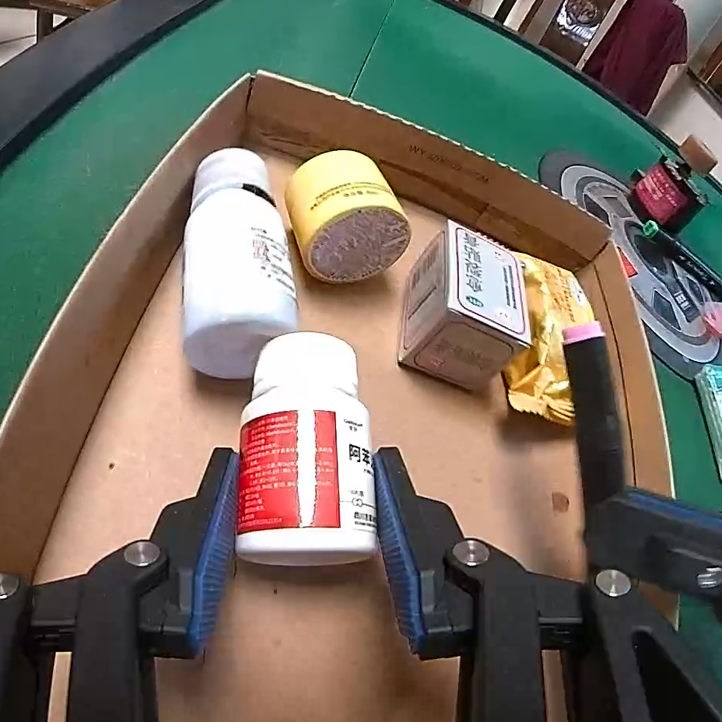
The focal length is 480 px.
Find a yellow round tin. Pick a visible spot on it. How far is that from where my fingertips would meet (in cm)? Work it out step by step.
Where the fingertips would meet: at (305, 462), depth ~ 13.1 cm
Yellow round tin: at (348, 215), depth ~ 15.2 cm
Forward = object depth - fingertip depth = 15.2 - 13.1 = 2.1 cm
Right of the fingertips ~ 1.4 cm
Down from the fingertips ~ -7.4 cm
Total distance = sqrt(forward**2 + right**2 + down**2) = sqrt(2.1**2 + 1.4**2 + (-7.4)**2) = 7.8 cm
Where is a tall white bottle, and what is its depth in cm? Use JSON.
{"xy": [235, 265], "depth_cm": 12.8}
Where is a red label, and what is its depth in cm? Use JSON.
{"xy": [305, 452], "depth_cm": 10.2}
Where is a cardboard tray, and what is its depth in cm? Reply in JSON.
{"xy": [464, 436], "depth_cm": 16.1}
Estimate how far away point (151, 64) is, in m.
0.240
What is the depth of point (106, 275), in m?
0.125
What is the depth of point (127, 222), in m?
0.130
